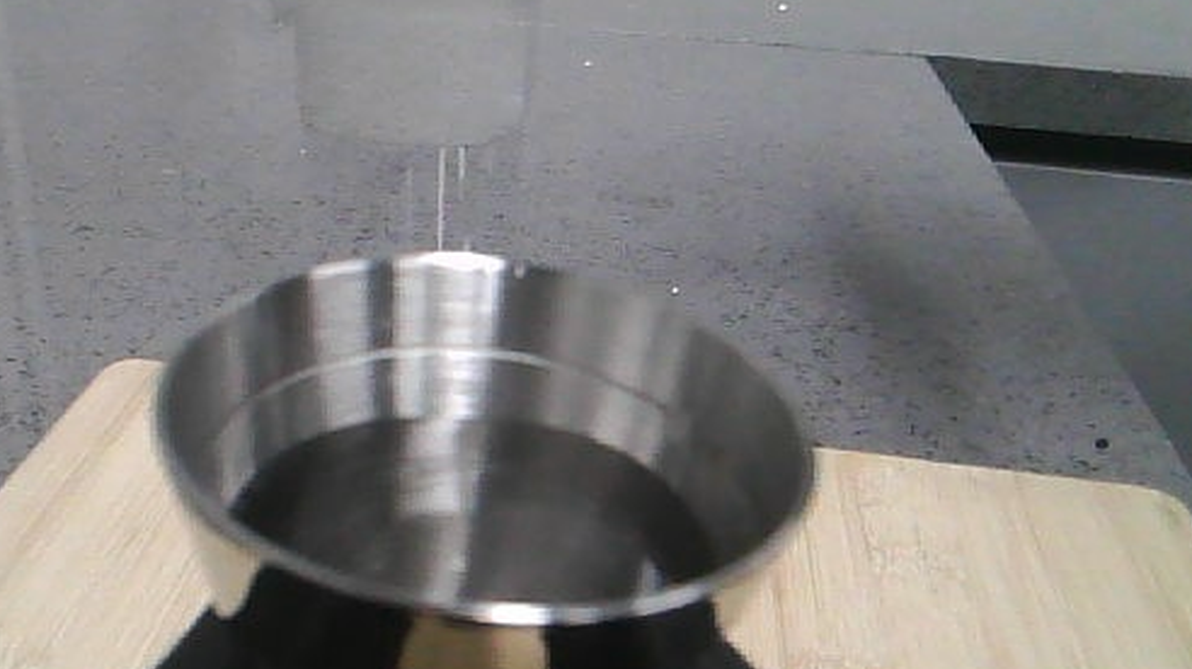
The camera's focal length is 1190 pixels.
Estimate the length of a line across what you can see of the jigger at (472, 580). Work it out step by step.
Real size: about 4.3 cm
Opposite edges: (237, 655), (810, 474)
Apparent size = sqrt((810 - 237)^2 + (655 - 474)^2) = 601 px
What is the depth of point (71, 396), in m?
0.342
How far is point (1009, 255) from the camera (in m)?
0.459
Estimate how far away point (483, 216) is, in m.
0.469
